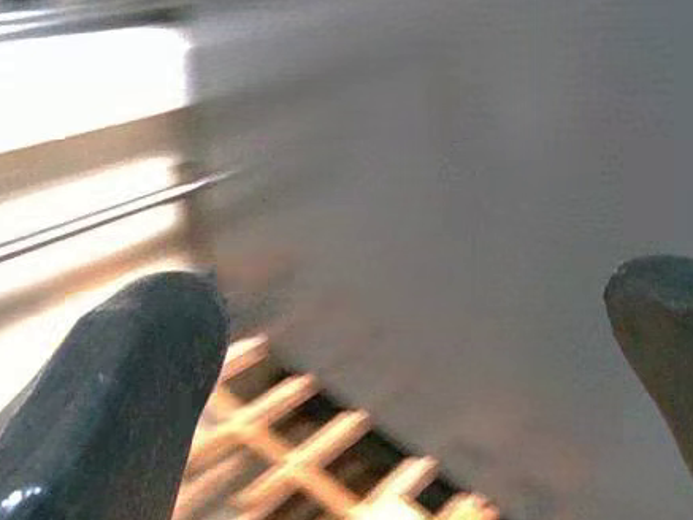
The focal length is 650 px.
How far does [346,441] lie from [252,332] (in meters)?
0.10

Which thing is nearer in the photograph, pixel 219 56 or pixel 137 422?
pixel 137 422

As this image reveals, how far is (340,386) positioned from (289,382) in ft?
0.14

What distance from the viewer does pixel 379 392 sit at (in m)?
0.34

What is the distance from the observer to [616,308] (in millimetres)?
97

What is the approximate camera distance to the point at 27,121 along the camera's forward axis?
1.024 ft

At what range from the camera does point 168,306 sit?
8.3 centimetres

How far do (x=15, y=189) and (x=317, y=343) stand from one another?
6.91 inches

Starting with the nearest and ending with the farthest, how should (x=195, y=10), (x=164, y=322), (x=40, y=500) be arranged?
(x=40, y=500), (x=164, y=322), (x=195, y=10)

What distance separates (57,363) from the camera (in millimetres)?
68

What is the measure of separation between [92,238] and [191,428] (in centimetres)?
31.5

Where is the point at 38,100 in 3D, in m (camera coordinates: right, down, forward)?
(-0.147, -0.076, 0.311)

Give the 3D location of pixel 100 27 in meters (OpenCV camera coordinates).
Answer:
(-0.140, -0.132, 0.367)

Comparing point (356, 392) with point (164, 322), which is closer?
point (164, 322)

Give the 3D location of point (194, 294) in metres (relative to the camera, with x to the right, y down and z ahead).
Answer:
(-0.021, 0.005, 0.090)

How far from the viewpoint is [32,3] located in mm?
357

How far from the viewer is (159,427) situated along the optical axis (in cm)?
7.6

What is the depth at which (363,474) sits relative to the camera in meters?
0.34

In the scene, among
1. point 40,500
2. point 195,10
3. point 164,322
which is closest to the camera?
point 40,500

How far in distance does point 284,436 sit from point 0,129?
211mm

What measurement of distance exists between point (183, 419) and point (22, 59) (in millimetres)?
304

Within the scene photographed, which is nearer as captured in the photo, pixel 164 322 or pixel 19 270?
pixel 164 322

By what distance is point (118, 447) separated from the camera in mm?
66
